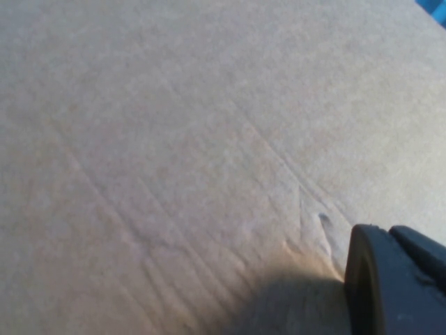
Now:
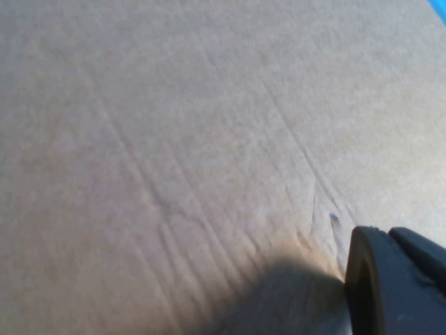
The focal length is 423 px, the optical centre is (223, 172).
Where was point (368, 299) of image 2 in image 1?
on the gripper
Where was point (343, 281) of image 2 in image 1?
moved
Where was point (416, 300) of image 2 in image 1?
on the gripper
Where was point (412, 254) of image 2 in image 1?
on the gripper
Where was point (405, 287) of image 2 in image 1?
on the gripper
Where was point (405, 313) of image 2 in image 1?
on the gripper
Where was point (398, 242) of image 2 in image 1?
on the gripper
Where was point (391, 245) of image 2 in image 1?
on the gripper
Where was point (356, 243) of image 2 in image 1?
on the gripper
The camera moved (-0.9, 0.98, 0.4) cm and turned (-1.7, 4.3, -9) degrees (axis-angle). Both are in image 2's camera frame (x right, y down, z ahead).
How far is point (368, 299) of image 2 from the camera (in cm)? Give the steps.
In image 1: it moves with the camera, so can't triangulate
Depth by eye ~ 9.6 cm
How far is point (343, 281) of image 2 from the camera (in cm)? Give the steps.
In image 1: it moved, so can't triangulate
Depth by eye ~ 13.0 cm
